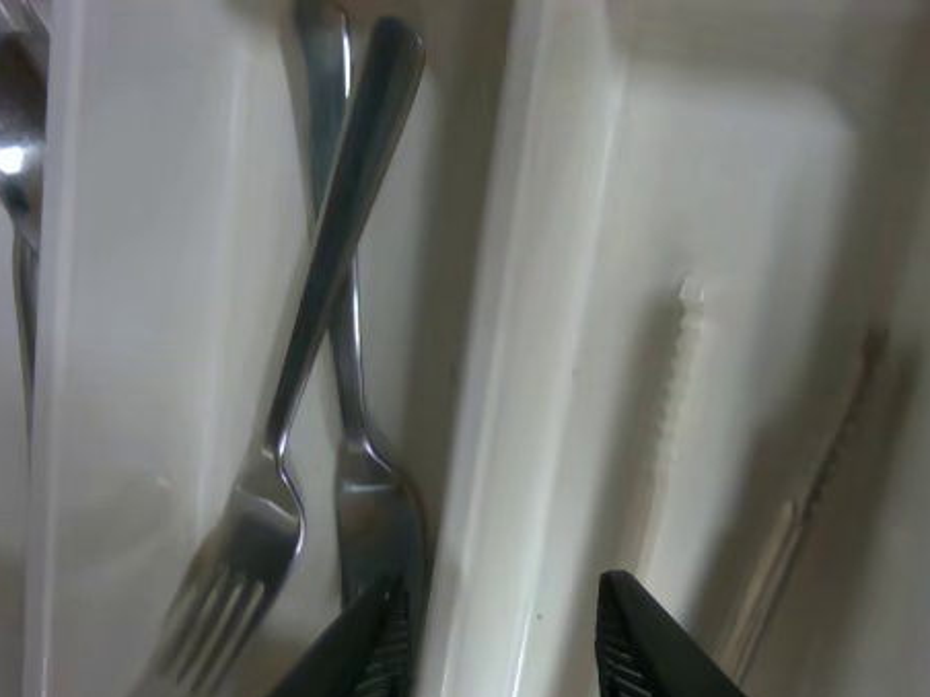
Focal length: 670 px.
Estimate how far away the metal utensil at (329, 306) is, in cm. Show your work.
Actual size ≈ 19.8 cm
Opposite edges: (196, 689), (421, 44)
Apparent size = √((421 − 196)² + (689 − 44)²) = 683 px
Depth = focal length × actual size ÷ apparent size = 670 × 19.8 ÷ 683 = 19.4 cm
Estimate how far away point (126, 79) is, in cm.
15.8
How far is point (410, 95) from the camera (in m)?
0.176
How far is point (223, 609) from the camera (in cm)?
20.4
